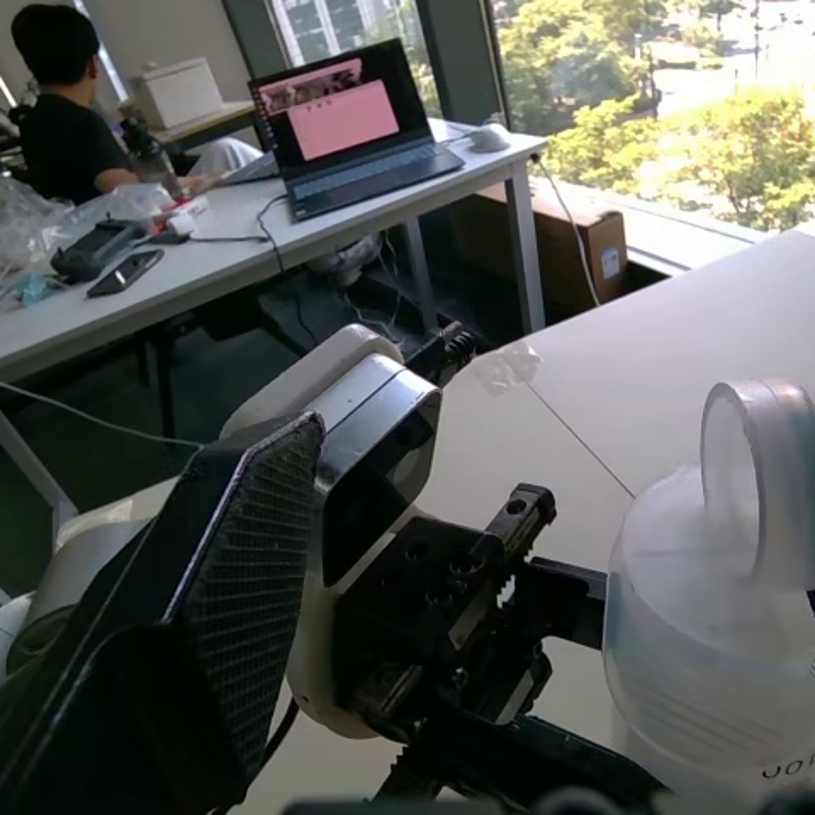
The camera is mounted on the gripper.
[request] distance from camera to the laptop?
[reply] Close to 1025 millimetres.
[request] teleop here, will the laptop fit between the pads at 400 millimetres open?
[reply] Yes.
